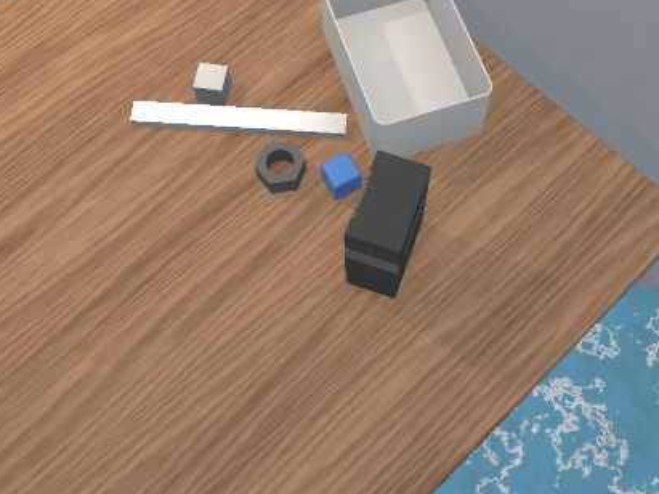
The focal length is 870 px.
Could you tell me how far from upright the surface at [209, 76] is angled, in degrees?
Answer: ~90 deg
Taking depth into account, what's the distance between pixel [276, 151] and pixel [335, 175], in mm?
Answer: ~59 mm
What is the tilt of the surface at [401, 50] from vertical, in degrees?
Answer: ~90 deg
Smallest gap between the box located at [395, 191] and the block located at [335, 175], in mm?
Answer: ~20 mm
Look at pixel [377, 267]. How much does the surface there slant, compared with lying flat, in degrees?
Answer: ~90 deg
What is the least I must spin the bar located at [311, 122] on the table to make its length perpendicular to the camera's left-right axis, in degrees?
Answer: ~81 deg
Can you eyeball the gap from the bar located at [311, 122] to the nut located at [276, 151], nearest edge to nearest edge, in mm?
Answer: ~16 mm
